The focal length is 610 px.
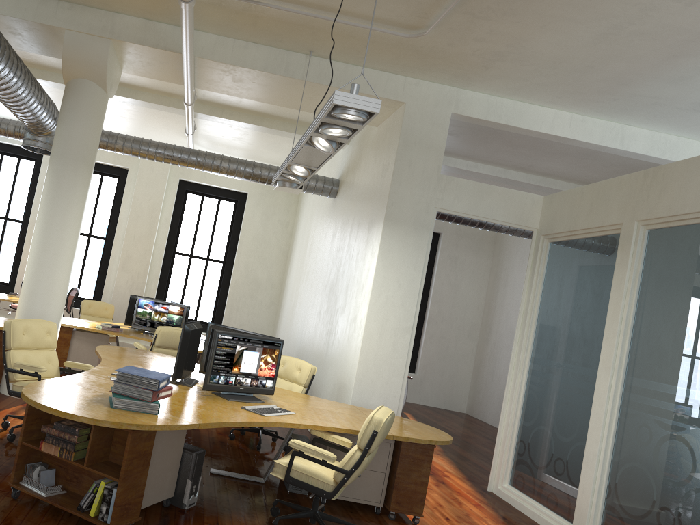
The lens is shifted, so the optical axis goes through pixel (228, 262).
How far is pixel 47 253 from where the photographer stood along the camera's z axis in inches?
271

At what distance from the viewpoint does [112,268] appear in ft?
44.3

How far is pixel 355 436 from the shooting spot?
5194 mm

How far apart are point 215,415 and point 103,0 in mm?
4675

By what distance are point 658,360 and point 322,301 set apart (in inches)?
186

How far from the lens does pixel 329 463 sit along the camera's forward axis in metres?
4.14

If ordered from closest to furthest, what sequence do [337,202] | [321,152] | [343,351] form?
[321,152] < [343,351] < [337,202]

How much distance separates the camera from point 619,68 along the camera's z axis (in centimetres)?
579

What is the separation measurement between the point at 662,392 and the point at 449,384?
30.6 feet

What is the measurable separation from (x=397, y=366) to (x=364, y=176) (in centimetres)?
269

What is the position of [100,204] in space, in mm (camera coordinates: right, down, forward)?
(-4257, -1943, 20152)

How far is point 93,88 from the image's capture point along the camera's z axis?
277 inches

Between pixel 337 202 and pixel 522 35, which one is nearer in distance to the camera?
pixel 522 35

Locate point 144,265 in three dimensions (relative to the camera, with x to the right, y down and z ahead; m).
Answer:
(-1.85, 0.07, 13.31)

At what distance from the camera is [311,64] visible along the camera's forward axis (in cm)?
688

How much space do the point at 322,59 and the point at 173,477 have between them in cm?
483

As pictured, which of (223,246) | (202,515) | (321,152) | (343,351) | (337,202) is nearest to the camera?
(202,515)

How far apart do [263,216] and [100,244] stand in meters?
8.19

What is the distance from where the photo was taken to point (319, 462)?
4.16 m

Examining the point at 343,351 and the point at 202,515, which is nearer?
the point at 202,515

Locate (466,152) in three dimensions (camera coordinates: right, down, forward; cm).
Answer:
(363, -169, 926)

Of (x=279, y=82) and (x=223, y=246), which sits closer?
(x=279, y=82)

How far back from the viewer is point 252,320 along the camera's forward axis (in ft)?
44.7
